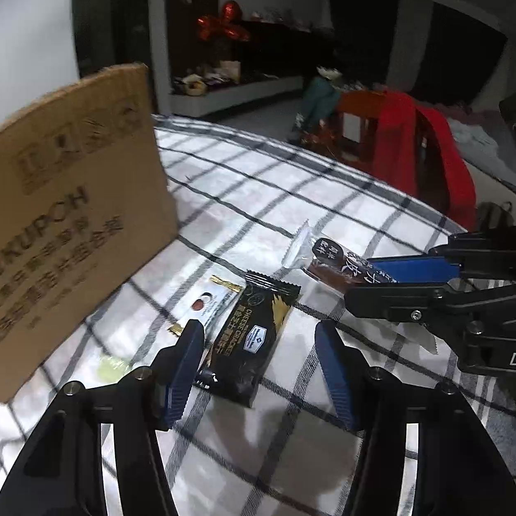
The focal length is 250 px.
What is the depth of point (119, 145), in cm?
12.4
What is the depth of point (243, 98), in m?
2.220
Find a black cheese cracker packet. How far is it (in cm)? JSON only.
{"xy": [235, 362], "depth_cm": 14.4}
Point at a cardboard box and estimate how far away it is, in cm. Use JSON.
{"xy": [55, 207], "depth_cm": 10.5}
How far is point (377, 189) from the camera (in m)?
0.284
